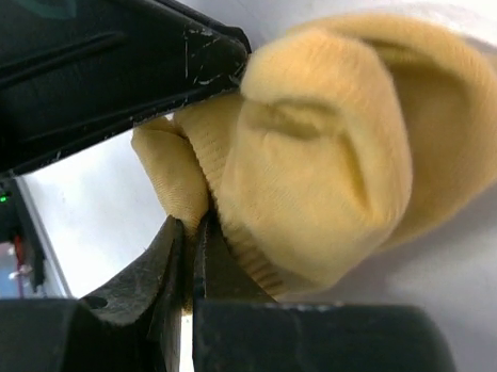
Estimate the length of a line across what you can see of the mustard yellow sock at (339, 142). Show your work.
Physical size ≈ 8.7 cm
Edges: (188, 231), (496, 50)
Size in the image = √((496 − 188)² + (231 − 50)²) = 357 px
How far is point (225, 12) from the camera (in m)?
0.131
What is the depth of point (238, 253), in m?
0.111
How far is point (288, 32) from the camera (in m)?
0.110
